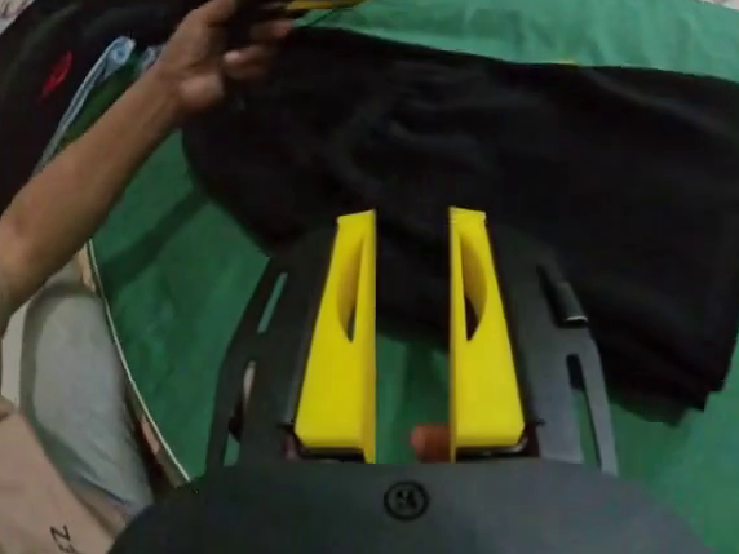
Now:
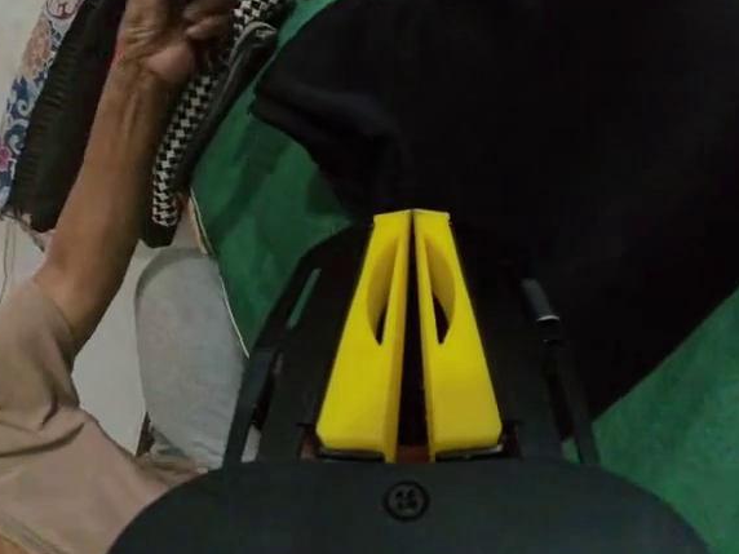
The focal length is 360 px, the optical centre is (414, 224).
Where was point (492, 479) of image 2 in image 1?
on the gripper
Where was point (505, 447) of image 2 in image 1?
on the gripper
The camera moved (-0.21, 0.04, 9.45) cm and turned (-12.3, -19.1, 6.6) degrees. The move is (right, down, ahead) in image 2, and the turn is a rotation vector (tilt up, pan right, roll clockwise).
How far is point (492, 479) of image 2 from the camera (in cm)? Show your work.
Same point in image 1: it moves with the camera, so can't triangulate
Depth by eye: about 4.6 cm
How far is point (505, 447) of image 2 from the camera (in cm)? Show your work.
Same point in image 1: it moves with the camera, so can't triangulate
Depth by eye: about 6.0 cm
